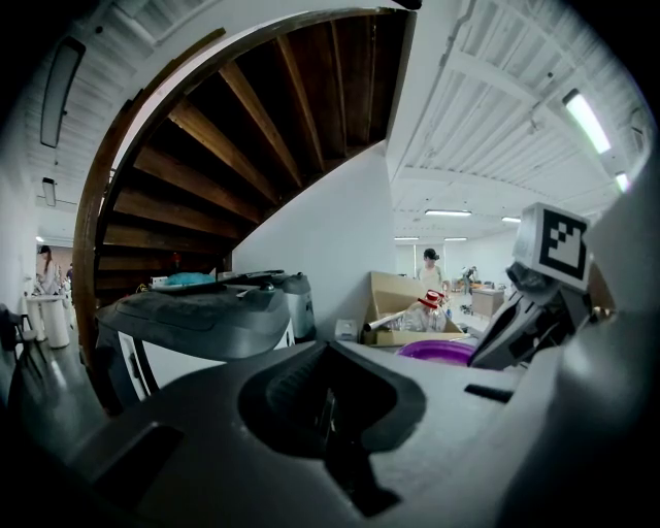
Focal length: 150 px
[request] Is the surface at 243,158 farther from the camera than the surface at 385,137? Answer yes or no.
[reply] no
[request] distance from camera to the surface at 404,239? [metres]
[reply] 5.29 m
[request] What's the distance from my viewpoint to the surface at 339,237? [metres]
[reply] 1.45 m
